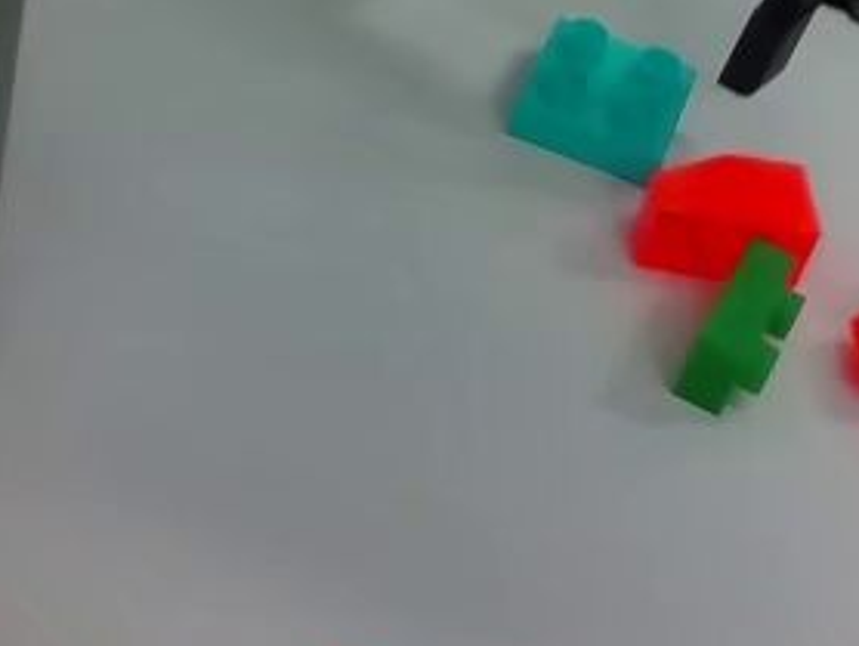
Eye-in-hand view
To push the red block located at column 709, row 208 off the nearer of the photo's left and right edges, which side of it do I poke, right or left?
Left
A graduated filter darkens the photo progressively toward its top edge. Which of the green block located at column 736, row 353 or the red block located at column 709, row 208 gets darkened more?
The red block
